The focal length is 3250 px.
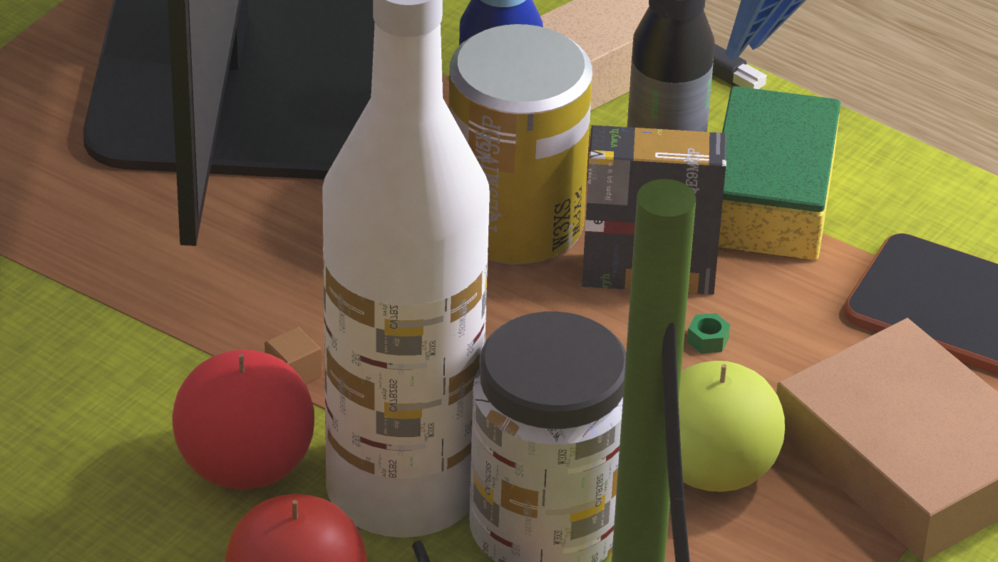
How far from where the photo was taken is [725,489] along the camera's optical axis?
1580 millimetres

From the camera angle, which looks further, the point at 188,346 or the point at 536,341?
the point at 188,346

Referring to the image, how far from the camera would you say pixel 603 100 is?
1.828 meters

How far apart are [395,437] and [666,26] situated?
1.024ft

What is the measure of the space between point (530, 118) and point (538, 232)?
78 mm

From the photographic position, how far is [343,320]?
1.494 meters

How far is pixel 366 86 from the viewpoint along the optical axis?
1.821 metres

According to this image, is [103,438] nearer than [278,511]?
No

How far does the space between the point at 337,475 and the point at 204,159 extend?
0.170m

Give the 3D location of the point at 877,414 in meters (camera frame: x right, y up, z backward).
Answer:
(0.186, -0.066, -1.596)

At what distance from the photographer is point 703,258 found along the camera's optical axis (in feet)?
5.555

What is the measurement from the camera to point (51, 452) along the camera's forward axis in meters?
1.609

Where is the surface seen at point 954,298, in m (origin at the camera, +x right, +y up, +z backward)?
(0.239, -0.009, -1.701)

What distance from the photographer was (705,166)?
1.653 m

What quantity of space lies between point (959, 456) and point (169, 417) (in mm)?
393

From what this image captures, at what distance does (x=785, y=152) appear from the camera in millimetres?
1738

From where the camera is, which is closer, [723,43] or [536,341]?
[536,341]
